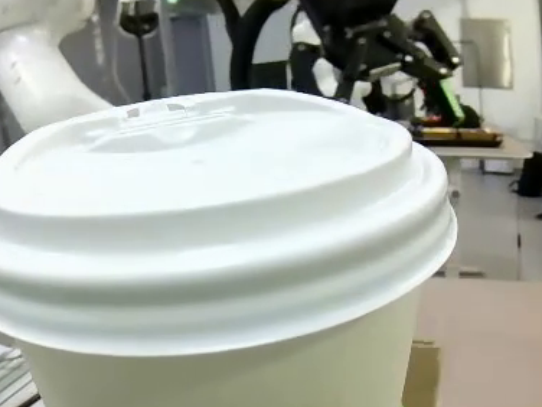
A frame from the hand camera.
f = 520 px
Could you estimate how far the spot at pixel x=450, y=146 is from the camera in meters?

approximately 1.93 metres

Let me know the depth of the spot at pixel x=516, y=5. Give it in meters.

approximately 5.38 metres

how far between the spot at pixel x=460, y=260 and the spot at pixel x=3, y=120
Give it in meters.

approximately 3.21 metres

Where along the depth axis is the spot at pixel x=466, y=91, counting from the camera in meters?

approximately 5.72 metres

